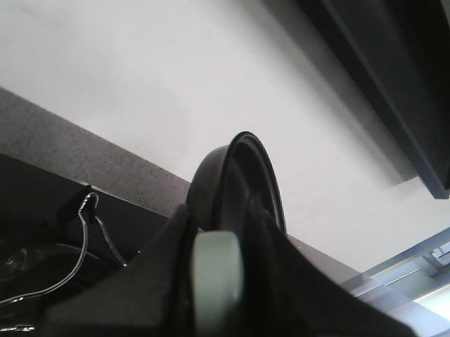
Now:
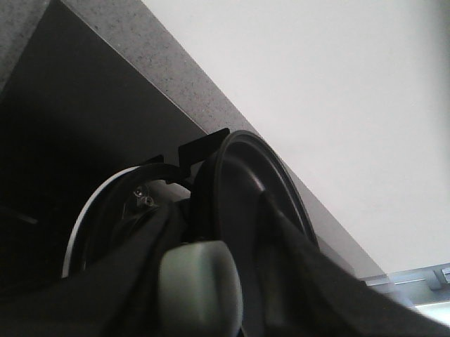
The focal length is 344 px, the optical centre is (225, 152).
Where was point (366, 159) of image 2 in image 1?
[281, 171]
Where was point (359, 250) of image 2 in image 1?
[321, 255]
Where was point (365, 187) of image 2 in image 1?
[295, 196]
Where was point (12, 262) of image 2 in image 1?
out of view
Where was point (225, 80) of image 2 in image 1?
[120, 137]
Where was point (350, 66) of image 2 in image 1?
[222, 99]
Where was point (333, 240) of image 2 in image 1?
hidden
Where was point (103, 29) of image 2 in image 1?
out of view
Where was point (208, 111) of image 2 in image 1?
[105, 169]
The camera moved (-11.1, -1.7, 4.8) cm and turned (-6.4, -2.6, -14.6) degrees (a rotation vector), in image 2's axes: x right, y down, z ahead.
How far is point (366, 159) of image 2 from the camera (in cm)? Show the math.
Same point in image 1: (281, 171)
Lens distortion: small
With the camera's turn undone = (281, 171) rotated by (6.4, 2.6, 14.6) degrees = (295, 149)
Parallax in x = 295 − 366 = -71 px
Pixels from centre = 295 − 225 = 70 px
Depth = (focal length × move right − pixels from centre × move ahead) ÷ parallax = (344 × (-11.1) − 70 × 4.8) ÷ (-71) = (-3818.4 − 336) ÷ (-71) = -4154.4 ÷ (-71) = 58.5 cm
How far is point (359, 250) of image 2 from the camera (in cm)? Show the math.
Same point in image 1: (321, 255)
Lens distortion: small
With the camera's turn undone = (321, 255) rotated by (6.4, 2.6, 14.6) degrees = (311, 238)
Parallax in x = 311 − 359 = -48 px
Pixels from centre = 311 − 225 = 86 px
Depth = (focal length × move right − pixels from centre × move ahead) ÷ parallax = (344 × (-11.1) − 86 × 4.8) ÷ (-48) = (-3818.4 − 412.8) ÷ (-48) = -4231.2 ÷ (-48) = 88.1 cm
